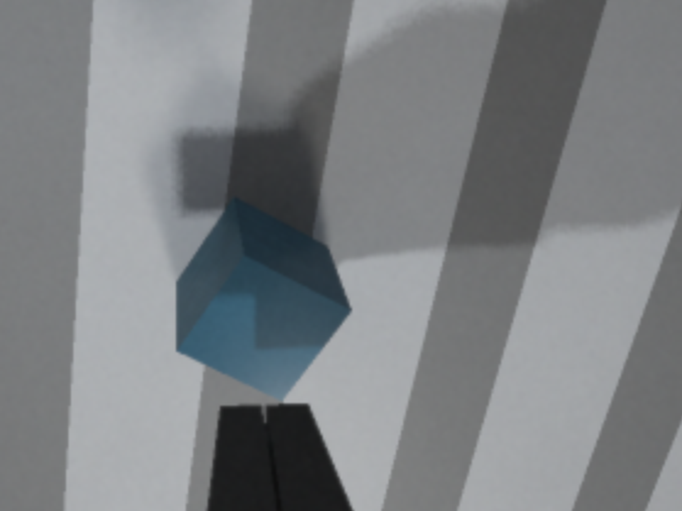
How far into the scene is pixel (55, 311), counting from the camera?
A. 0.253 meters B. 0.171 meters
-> B
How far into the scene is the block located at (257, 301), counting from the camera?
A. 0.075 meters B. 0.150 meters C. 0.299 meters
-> B
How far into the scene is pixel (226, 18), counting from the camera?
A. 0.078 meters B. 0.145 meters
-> B
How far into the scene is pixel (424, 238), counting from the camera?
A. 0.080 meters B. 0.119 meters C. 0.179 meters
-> C
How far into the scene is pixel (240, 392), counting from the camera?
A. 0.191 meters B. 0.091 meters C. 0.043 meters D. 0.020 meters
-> A
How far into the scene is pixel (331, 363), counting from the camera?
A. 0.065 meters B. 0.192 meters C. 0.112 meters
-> B
